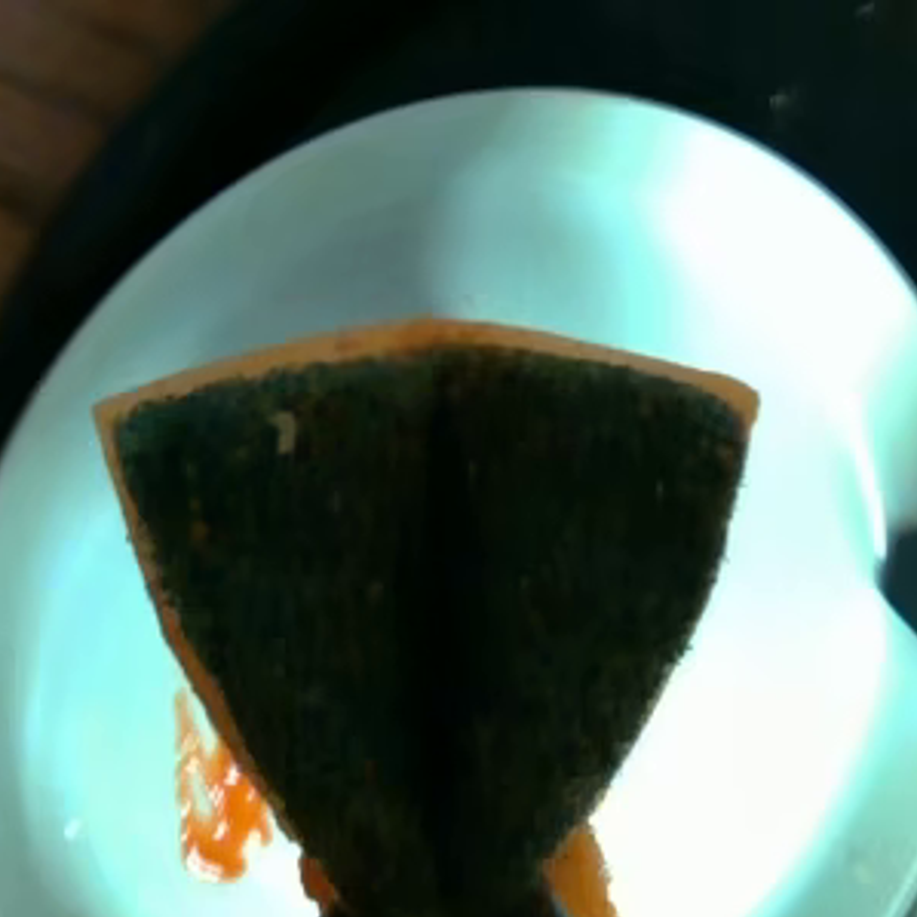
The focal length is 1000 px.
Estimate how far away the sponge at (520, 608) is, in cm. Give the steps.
Real size ≈ 4.2 cm
Edges: (209, 712), (721, 541)
Size in pixels = √((721 − 209)² + (712 − 541)²) = 540 px
Depth = focal length × real size / size in pixels = 1000 × 4.2 / 540 = 7.8 cm
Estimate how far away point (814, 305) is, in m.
0.185
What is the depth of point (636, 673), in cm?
7.6
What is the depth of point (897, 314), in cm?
18.6
